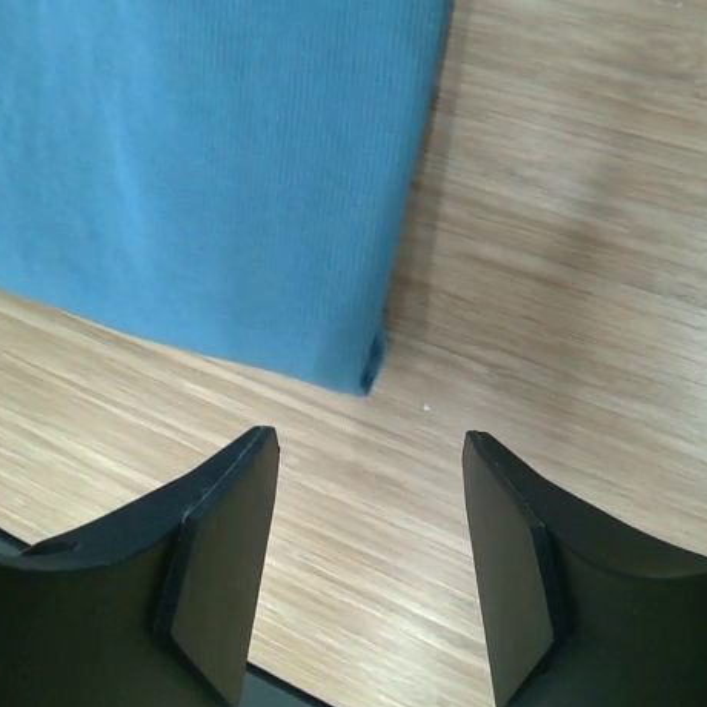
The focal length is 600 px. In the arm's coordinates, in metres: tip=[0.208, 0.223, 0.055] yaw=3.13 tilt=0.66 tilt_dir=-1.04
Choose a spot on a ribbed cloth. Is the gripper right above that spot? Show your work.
Ribbed cloth: pixel (182, 172)
Spot straight below the gripper: (419, 386)
Offset right in the picture ~ -0.063 m
Offset up in the picture ~ 0.062 m
Picture right, in the arm's axes = (cos(yaw), sin(yaw)) = (cos(3.13), sin(3.13)) = (-1.000, 0.012)
Picture up, in the arm's axes = (-sin(yaw), cos(yaw)) = (-0.012, -1.000)
Move = offset right * picture right + offset up * picture up = -0.063 * (-1.000, 0.012) + 0.062 * (-0.012, -1.000) = (0.062, -0.063) m
Goal = tip + move = (0.208, 0.223) + (0.062, -0.063) = (0.270, 0.160) m
Length of the move = sqrt(0.062**2 + (-0.063)**2) = 0.088 m
Lined up (within 0.02 m)? 0.088 >= 0.02, so no
